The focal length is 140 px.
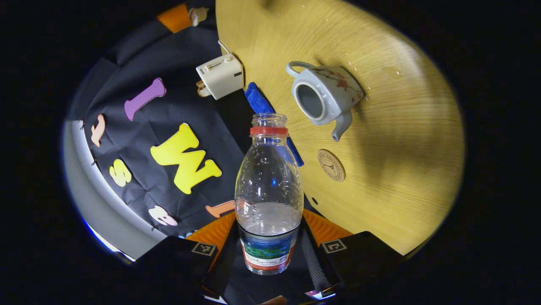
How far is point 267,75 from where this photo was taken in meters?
0.31

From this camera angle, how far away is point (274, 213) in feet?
0.30

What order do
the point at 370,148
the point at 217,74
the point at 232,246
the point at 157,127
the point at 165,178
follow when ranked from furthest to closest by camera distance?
the point at 165,178, the point at 157,127, the point at 217,74, the point at 370,148, the point at 232,246

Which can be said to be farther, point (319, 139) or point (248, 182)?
point (319, 139)

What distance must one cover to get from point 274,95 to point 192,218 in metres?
0.93

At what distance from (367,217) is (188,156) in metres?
0.75

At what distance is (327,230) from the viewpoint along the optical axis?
0.09 metres

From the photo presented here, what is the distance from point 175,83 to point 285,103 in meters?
0.59

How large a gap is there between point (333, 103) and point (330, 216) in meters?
0.63

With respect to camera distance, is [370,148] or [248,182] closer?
[248,182]

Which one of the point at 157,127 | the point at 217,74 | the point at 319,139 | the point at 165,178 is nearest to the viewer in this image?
the point at 319,139

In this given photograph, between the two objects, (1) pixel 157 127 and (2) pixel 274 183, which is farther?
(1) pixel 157 127

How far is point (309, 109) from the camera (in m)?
0.14

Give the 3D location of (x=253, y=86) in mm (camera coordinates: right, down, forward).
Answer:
(-57, -275, 416)

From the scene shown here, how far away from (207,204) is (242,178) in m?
0.74

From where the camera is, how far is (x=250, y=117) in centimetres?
60.5

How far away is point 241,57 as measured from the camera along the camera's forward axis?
1.149 ft

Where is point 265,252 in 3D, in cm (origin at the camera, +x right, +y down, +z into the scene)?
(-0.4, 10.0, 9.3)

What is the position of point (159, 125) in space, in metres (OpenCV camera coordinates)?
(-0.573, -0.178, 0.517)

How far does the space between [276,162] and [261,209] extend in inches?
1.63

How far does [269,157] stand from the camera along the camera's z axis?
3.84 inches

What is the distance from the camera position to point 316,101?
0.13m

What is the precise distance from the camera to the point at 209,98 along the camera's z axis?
0.54m
